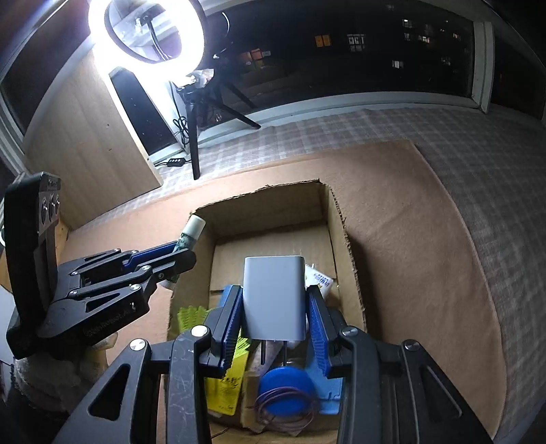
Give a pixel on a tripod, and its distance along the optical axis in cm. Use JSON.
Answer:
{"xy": [195, 143], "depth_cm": 37.5}

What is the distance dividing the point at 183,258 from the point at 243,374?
11.5 centimetres

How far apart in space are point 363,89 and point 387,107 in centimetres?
7.6

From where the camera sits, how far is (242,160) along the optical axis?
15.55 inches

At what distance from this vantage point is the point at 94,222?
1.661 feet

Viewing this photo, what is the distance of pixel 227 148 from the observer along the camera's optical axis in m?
0.443

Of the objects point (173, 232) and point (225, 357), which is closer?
point (225, 357)

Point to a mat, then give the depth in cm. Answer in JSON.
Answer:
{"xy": [410, 222], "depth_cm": 22.6}

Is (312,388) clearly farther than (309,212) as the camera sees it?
No

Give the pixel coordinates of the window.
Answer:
(341, 51)

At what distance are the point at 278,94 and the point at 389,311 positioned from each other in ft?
1.636

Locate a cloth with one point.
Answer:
(478, 143)

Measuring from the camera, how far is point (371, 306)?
19.3 cm

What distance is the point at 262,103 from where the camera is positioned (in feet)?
1.467

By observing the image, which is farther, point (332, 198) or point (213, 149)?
point (213, 149)

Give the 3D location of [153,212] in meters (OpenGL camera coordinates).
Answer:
(-0.255, 0.052, -0.393)

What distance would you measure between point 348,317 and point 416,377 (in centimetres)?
12.8

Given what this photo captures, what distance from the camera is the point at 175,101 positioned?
38.6 centimetres

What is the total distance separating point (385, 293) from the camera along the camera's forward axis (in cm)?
19.6

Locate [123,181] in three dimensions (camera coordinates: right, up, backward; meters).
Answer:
(-0.388, 0.144, -0.430)

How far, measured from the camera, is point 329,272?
0.221 meters

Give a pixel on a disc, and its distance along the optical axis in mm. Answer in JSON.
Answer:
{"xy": [285, 382], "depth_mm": 146}

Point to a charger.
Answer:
[273, 297]
